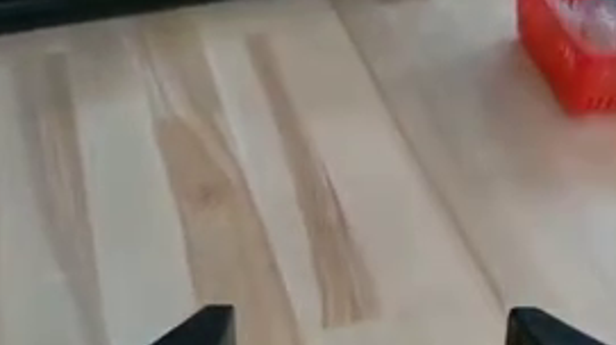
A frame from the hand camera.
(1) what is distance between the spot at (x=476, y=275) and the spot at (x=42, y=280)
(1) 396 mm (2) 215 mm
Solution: 2
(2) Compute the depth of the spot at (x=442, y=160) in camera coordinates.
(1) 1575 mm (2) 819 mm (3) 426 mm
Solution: 3
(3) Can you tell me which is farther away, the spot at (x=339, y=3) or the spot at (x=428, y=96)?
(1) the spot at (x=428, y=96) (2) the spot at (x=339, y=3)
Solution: 2
